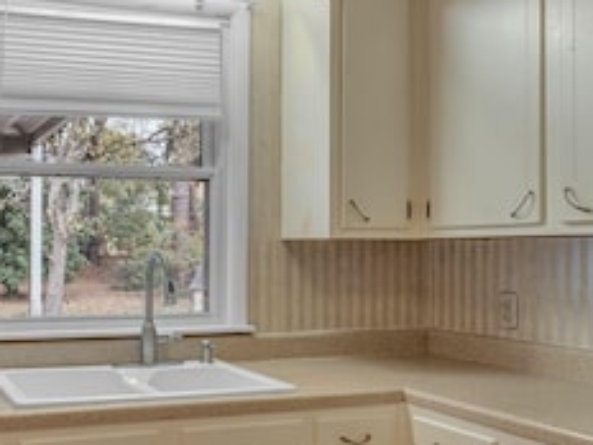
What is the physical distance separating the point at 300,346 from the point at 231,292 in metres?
0.33

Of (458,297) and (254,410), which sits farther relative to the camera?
(458,297)

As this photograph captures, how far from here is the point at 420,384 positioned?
8.29 feet

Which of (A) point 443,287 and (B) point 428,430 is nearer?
(B) point 428,430

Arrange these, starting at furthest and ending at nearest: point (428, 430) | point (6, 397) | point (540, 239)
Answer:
point (540, 239) > point (428, 430) > point (6, 397)

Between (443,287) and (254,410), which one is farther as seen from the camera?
(443,287)

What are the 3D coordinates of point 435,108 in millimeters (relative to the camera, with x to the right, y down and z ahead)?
(435, -372, 2884)

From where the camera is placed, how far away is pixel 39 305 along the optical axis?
8.53 ft

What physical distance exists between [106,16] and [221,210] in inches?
31.1

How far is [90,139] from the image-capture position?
2.71 m

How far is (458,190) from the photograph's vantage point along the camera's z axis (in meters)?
2.77

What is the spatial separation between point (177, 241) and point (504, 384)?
1.15 meters

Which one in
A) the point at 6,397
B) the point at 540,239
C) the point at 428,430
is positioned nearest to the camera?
the point at 6,397

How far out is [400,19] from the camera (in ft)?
9.55

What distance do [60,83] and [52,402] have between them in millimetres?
1151

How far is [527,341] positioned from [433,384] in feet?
1.60

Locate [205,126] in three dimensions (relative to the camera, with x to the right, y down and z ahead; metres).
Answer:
(-0.34, -0.35, 2.94)

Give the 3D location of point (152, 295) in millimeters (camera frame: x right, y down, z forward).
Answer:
(-480, 242, 2625)

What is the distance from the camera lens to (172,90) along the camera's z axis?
111 inches

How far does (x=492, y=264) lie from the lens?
9.97 ft

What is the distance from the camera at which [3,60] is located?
2.51 m

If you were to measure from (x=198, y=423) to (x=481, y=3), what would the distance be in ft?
5.11

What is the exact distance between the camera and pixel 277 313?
297 cm
